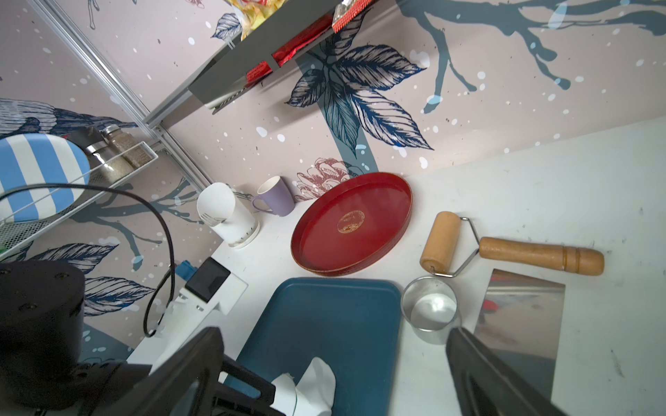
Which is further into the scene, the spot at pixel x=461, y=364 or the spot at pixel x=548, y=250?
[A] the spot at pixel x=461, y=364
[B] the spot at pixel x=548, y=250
[B]
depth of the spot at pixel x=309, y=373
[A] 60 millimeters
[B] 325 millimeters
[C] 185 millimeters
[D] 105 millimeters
[B]
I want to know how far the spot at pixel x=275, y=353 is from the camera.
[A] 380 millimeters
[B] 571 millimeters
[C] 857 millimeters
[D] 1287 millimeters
[A]
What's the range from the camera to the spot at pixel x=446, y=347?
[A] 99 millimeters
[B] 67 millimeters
[A]
